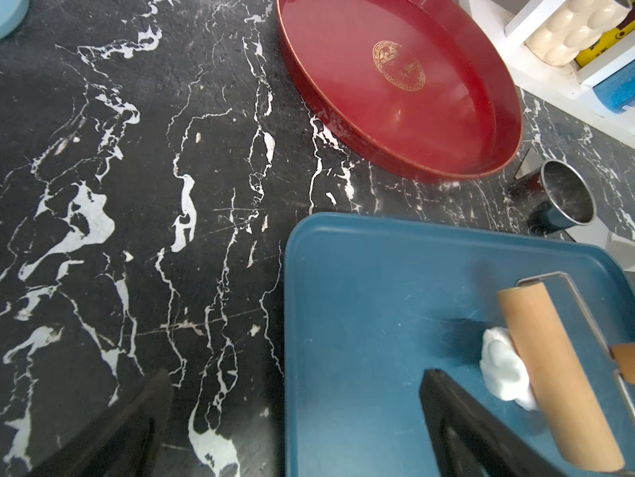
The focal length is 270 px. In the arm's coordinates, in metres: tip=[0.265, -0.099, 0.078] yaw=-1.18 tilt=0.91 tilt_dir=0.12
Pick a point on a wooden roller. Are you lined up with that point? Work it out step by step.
Wooden roller: at (564, 393)
Where the gripper would land, going straight down: (259, 370)
Gap right in the picture ~ 0.180 m
Gap up in the picture ~ -0.012 m
Picture right, in the arm's axes = (cos(yaw), sin(yaw)) = (cos(-1.18), sin(-1.18)) = (0.381, -0.925)
Picture up, in the arm's axes = (-sin(yaw), cos(yaw)) = (0.925, 0.381)
Move = gap right * picture right + gap up * picture up = 0.180 * (0.381, -0.925) + (-0.012) * (0.925, 0.381) = (0.057, -0.171) m
New position = tip + move = (0.265, -0.099) + (0.057, -0.171) = (0.322, -0.270) m
Length of the move = sqrt(0.057**2 + (-0.171)**2) = 0.180 m
Lined up (within 0.02 m)? 0.180 >= 0.02, so no
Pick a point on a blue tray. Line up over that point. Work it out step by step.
Blue tray: at (391, 287)
Where the gripper would land, going straight down: (259, 370)
Gap right in the picture ~ 0.098 m
Gap up in the picture ~ 0.052 m
Picture right, in the arm's axes = (cos(yaw), sin(yaw)) = (cos(-1.18), sin(-1.18)) = (0.381, -0.925)
Picture up, in the arm's axes = (-sin(yaw), cos(yaw)) = (0.925, 0.381)
Move = gap right * picture right + gap up * picture up = 0.098 * (0.381, -0.925) + 0.052 * (0.925, 0.381) = (0.085, -0.071) m
New position = tip + move = (0.265, -0.099) + (0.085, -0.071) = (0.350, -0.170) m
Length of the move = sqrt(0.085**2 + (-0.071)**2) = 0.111 m
Lined up before moving (within 0.02 m)? 0.111 >= 0.02, so no
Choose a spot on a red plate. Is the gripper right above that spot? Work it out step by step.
Red plate: at (399, 73)
Where the gripper would land, going straight down: (259, 370)
Gap right in the picture ~ 0.144 m
Gap up in the picture ~ 0.282 m
Picture right, in the arm's axes = (cos(yaw), sin(yaw)) = (cos(-1.18), sin(-1.18)) = (0.381, -0.925)
Picture up, in the arm's axes = (-sin(yaw), cos(yaw)) = (0.925, 0.381)
Move = gap right * picture right + gap up * picture up = 0.144 * (0.381, -0.925) + 0.282 * (0.925, 0.381) = (0.316, -0.026) m
New position = tip + move = (0.265, -0.099) + (0.316, -0.026) = (0.581, -0.125) m
Length of the move = sqrt(0.316**2 + (-0.026)**2) = 0.317 m
Lined up (within 0.02 m)? 0.317 >= 0.02, so no
